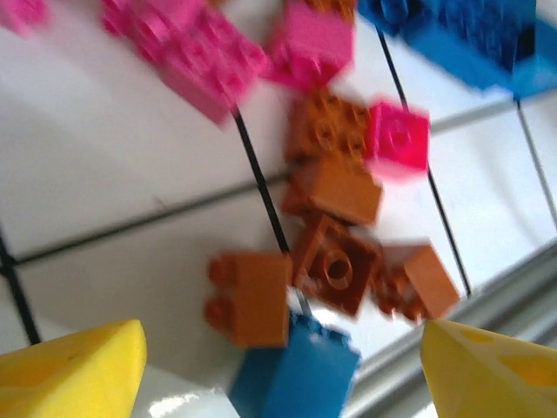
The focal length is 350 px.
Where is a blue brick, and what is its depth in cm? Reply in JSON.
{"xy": [296, 375], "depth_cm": 12.2}
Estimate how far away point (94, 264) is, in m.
0.128
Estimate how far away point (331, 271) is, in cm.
14.9
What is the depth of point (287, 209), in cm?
15.5
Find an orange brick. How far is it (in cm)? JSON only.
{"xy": [253, 297], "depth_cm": 11.6}
